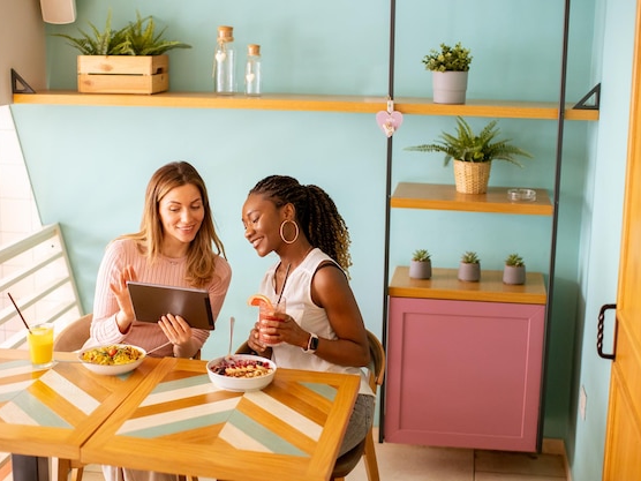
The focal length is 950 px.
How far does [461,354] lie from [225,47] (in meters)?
1.46

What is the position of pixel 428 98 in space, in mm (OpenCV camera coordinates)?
(413, -543, 3651)

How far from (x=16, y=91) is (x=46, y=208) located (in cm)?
62

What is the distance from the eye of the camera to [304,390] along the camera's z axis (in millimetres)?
2472

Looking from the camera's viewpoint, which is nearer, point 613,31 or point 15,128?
point 613,31

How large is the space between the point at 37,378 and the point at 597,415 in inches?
65.5

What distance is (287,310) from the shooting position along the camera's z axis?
283 cm

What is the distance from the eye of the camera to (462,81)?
11.0ft

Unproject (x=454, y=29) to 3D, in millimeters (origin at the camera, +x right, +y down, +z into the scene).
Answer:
(505, -794, 3586)

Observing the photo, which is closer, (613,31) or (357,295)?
(613,31)

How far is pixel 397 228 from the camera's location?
3.80 meters

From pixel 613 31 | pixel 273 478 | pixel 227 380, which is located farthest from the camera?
pixel 613 31

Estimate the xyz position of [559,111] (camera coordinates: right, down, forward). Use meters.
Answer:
(0.82, -0.44, 3.28)

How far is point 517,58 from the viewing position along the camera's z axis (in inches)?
141

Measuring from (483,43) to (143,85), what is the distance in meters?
1.28

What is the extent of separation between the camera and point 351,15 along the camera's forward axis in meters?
3.65

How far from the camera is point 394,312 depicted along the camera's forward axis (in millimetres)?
3499

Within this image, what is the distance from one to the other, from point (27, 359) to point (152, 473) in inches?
19.9

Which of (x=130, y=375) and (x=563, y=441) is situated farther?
(x=563, y=441)

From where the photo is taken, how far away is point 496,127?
11.9ft

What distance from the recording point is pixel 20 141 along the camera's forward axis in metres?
3.96

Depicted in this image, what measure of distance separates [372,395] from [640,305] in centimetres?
92

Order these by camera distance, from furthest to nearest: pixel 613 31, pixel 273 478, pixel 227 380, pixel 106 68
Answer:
pixel 106 68 > pixel 613 31 > pixel 227 380 > pixel 273 478
